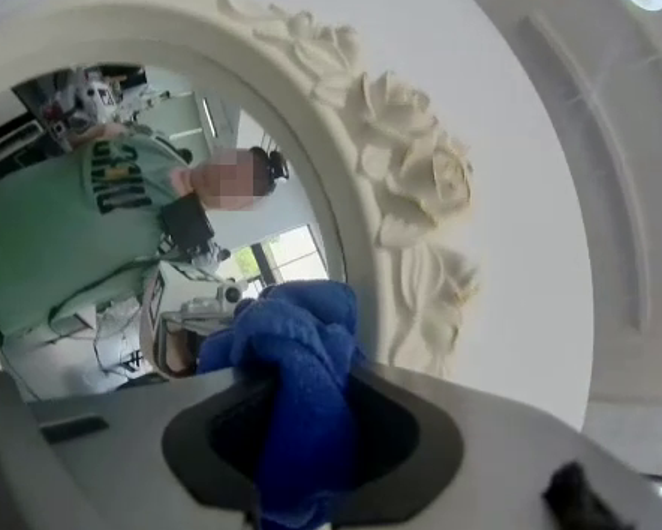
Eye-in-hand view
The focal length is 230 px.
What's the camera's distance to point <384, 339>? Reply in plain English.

The distance from the camera to point <384, 339> is 100 millimetres.

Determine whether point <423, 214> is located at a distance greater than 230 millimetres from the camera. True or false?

False

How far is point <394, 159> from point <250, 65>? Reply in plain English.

The direct distance between point <394, 159> and point <250, 65> works out to 107 millimetres.

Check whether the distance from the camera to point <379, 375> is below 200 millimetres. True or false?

True

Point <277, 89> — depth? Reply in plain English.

Point <277, 89> sits 108 millimetres from the camera.

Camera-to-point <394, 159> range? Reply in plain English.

The range from the camera to point <394, 159> is 103 millimetres.

